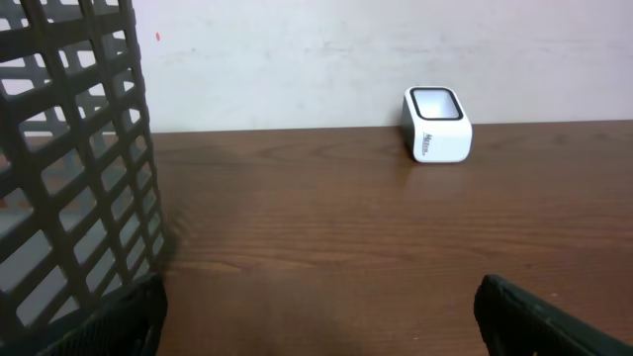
### What distance is the spot at (186, 197) from the camera at? Tell me briefly.
423 mm or so.

### Based on this photo, what's the distance between the spot at (570, 169) and the spot at (545, 44)? Tell me briefly.
Best guess: 246 mm.

### Distance from camera to the spot at (545, 44) minus distance to the spot at (351, 242): what is it? Tell me briefly.
Around 226 mm deeper.

### depth check: the spot at (249, 219) beyond the spot at (570, 169)?
no

### Compute the depth of the spot at (246, 214) in camera coordinates. Tell me briefly.
Depth: 394 mm.

